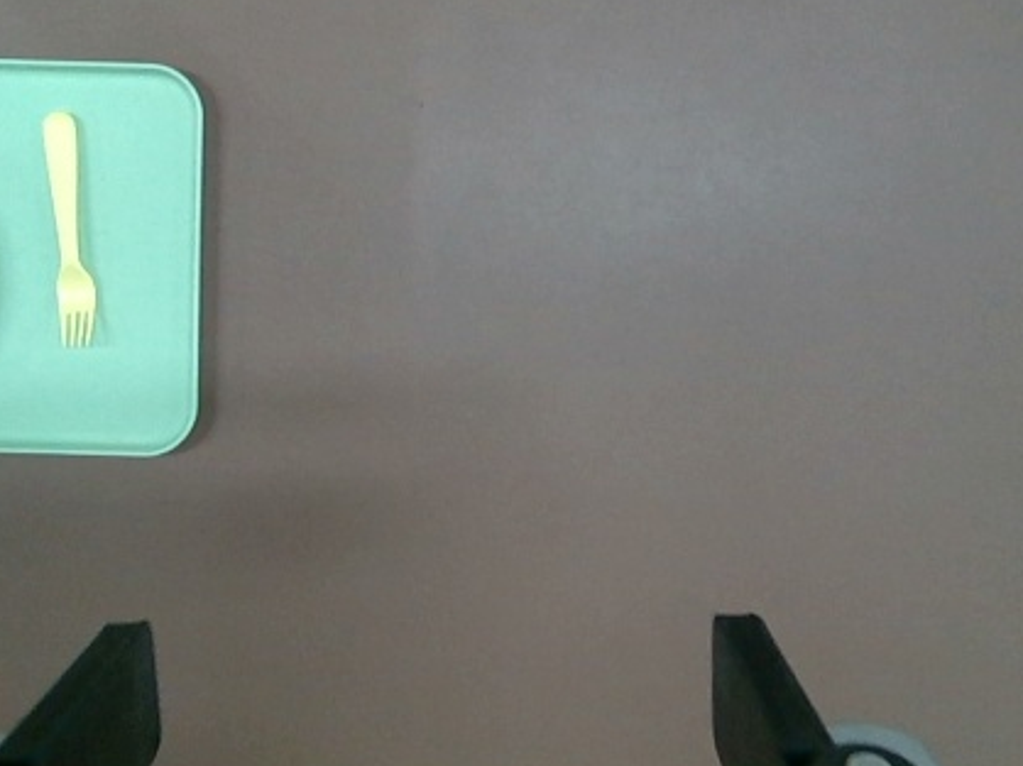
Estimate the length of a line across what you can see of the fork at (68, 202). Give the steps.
Real size ~ 15.9 cm
Edge pixels: (61, 113), (81, 347)
Size in the image = sqrt((81 - 61)**2 + (347 - 113)**2) = 235 px
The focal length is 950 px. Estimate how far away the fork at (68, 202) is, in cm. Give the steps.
Distance = focal length * real size / size in the image = 950 * 15.9 / 235 = 64.3 cm
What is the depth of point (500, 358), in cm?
65.3
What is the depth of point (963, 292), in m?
0.659
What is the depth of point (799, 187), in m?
0.654
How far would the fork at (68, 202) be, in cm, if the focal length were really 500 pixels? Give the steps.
Distance = focal length * real size / size in the image = 500 * 15.9 / 235 = 33.8 cm
